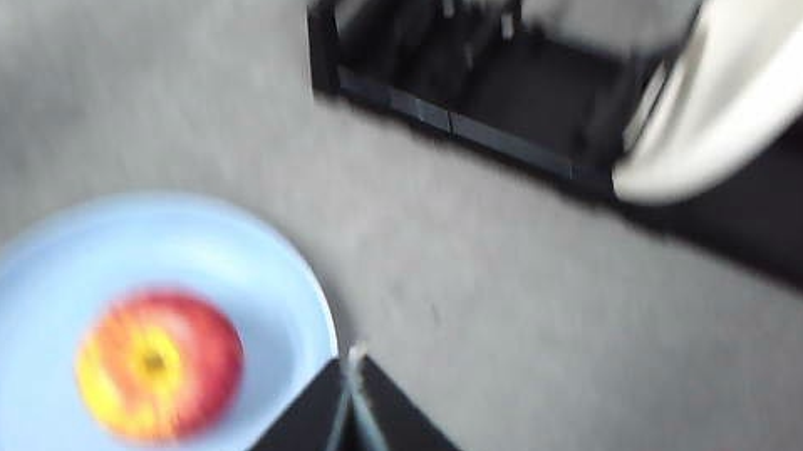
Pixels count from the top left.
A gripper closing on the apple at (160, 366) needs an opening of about 6.9 cm.
